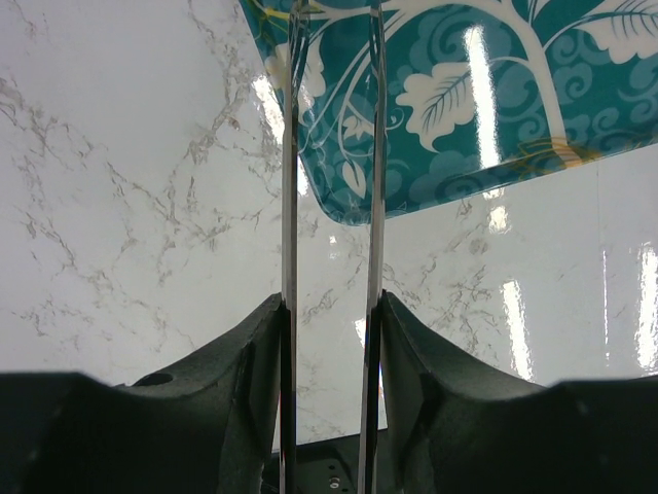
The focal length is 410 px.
With pixel columns counted from the left edge, is the centre column minus the marble near [140, 117]'s column positive or negative? Answer: positive
To turn away from the marble near [140, 117], should the wrist camera pan right or left? Answer: right
